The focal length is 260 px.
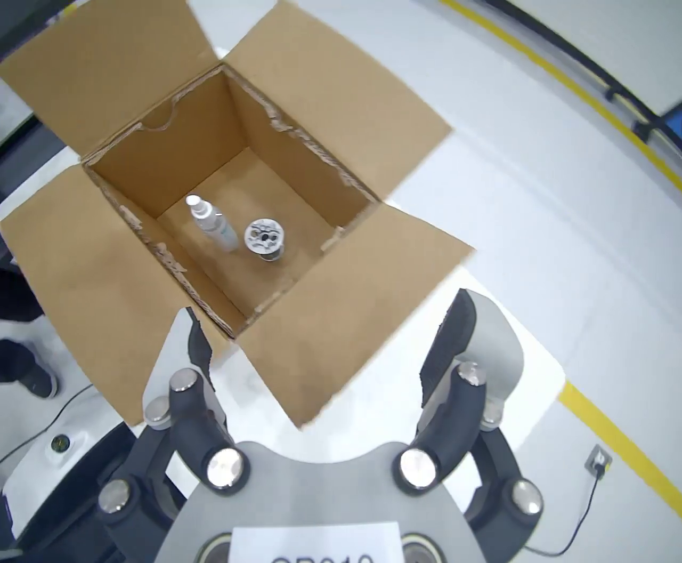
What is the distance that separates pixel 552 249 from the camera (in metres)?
1.157

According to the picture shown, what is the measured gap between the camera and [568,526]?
2.844 ft

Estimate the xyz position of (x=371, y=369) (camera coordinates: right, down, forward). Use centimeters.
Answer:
(6.0, 14.5, 40.6)

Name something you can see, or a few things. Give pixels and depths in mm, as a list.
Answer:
- spray bottle (213, 223): 348 mm

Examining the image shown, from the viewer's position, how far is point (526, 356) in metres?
0.423

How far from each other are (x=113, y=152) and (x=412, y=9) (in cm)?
216.5

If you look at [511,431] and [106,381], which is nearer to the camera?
[106,381]

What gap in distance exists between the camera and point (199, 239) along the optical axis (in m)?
0.433

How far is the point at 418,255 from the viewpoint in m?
0.264

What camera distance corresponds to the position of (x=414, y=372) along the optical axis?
1.333 ft

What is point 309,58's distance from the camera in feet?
1.035

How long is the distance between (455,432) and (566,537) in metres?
1.515

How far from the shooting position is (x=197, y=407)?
0.234 feet

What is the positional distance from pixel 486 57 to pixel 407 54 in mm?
523

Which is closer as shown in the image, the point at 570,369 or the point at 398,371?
the point at 398,371

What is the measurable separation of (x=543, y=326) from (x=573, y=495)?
26.11 inches

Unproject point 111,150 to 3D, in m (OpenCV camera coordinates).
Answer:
(-0.280, -0.163, 0.309)

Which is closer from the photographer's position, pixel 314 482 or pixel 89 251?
pixel 314 482
